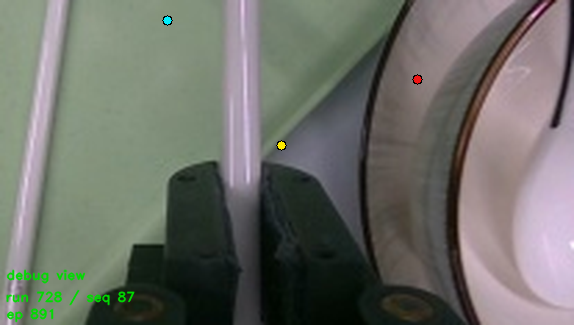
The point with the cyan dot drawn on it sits 178 millimetres from the camera.
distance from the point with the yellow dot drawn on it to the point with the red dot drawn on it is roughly 45 millimetres
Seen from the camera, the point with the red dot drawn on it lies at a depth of 170 millimetres.
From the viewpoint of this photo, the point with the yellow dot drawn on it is 190 millimetres away.
